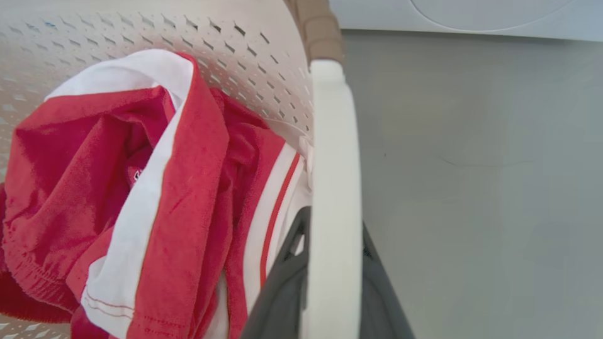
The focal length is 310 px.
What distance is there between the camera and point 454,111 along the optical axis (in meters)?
0.219

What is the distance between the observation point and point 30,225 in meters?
0.156

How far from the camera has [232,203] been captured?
153 millimetres

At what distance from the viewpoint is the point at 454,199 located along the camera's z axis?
8.41 inches

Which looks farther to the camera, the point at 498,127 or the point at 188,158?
the point at 498,127

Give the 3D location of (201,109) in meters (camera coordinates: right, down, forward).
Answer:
(-0.045, -0.027, 0.139)

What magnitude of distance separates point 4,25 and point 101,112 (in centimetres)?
7.4

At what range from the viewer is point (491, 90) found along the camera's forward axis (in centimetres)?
21.3

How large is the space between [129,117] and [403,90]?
18.4cm

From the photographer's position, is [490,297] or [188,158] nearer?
[188,158]

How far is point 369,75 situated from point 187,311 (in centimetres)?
20.1

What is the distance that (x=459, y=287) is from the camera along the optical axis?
20.7 cm

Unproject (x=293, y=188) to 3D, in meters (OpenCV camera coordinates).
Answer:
(-0.004, 0.009, 0.152)

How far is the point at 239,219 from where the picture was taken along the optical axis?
0.154m

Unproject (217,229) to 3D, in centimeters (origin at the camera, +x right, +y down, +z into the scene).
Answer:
(-3.8, 2.8, 14.3)

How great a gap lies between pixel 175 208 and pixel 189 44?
0.086m

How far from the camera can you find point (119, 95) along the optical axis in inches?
6.14

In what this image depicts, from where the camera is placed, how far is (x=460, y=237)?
0.210 metres

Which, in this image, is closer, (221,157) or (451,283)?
(221,157)

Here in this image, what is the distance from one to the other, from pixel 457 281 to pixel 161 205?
19.5 centimetres

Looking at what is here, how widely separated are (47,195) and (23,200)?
1.2cm
